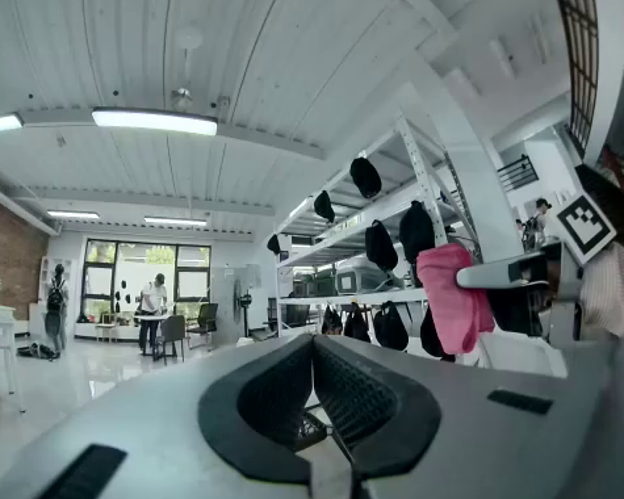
From where the picture was taken, the cloth seen at x=452, y=296 is about 0.7 ft away.
Looking through the camera, the spot at x=360, y=118 is about 6.2 ft away.
The spot at x=339, y=268 and the cloth seen at x=452, y=296 sit about 4.1 ft from each other.
